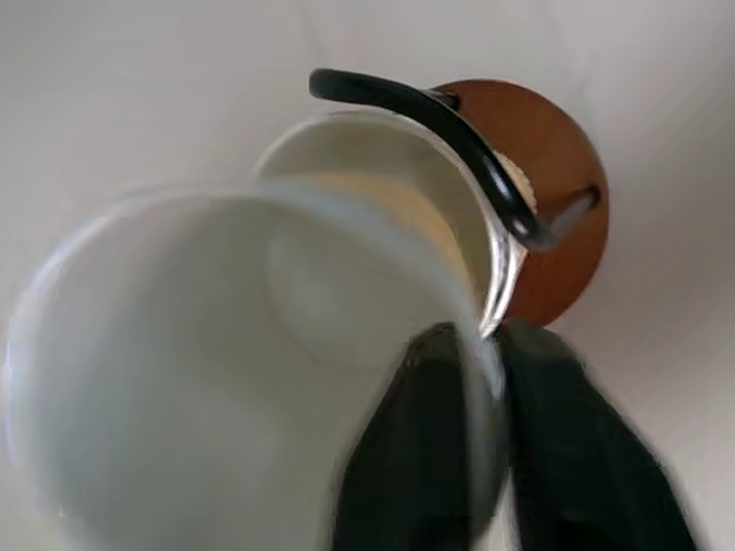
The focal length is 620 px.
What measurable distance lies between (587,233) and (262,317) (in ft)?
0.49

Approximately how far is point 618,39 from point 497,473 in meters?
0.20

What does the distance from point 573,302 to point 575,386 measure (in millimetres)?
186

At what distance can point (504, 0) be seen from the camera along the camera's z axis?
23.1 centimetres

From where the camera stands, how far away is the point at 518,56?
0.23m

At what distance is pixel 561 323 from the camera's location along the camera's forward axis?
9.87 inches

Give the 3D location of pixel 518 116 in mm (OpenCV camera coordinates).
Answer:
(59, -62, 236)

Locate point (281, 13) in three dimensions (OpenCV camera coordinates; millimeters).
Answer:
(-36, -111, 264)

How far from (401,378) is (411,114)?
7.2 centimetres

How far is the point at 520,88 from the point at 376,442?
0.20 metres

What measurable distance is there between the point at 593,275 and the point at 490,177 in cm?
13.4

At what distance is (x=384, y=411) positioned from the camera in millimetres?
70

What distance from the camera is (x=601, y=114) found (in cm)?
22.7

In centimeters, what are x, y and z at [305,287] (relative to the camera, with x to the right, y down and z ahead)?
(-1.4, 0.3, 14.3)

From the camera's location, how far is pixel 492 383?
0.08 meters

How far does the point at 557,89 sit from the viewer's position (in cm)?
23.1

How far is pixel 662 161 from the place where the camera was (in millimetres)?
222

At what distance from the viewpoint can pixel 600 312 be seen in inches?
9.57
